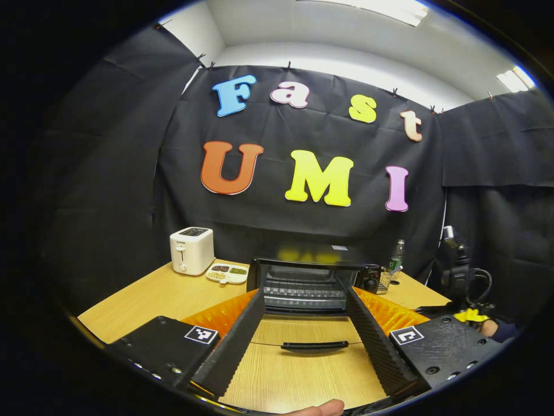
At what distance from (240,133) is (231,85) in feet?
1.389

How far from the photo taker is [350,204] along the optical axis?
885mm

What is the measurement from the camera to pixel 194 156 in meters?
0.855

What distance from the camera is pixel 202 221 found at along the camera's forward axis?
2.818 feet

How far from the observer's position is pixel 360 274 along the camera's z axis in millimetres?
387

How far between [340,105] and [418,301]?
1.198 m

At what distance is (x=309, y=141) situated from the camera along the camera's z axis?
903 millimetres

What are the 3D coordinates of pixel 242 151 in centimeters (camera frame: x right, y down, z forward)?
(-18.4, -32.2, 88.1)

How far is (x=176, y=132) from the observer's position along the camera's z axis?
0.828 meters

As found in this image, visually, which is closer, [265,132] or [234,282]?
[234,282]

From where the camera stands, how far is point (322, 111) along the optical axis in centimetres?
89.9

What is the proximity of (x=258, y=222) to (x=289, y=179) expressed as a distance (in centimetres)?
27.8

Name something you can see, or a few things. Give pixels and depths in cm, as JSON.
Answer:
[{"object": "snack dish", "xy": [227, 273], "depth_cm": 61.4}, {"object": "black electric oven", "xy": [311, 282], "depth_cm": 54.6}, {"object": "white toaster", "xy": [191, 250], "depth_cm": 55.4}]

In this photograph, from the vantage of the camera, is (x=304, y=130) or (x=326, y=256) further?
(x=304, y=130)

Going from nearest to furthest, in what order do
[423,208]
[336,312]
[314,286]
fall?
[336,312]
[314,286]
[423,208]

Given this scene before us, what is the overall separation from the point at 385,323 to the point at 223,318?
10.0 centimetres

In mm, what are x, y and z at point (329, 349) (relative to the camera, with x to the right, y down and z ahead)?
(93, 348, 275)

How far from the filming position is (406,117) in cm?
88.8
